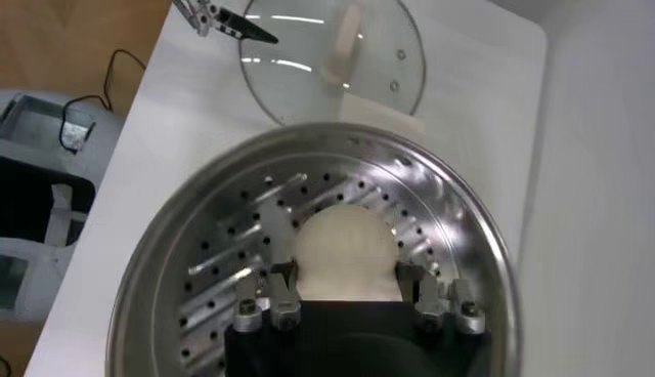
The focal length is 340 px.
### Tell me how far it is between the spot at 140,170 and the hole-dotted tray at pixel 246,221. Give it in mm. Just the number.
213

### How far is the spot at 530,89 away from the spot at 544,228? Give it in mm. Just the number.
239

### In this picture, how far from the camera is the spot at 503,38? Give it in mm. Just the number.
566

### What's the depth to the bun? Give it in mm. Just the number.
229

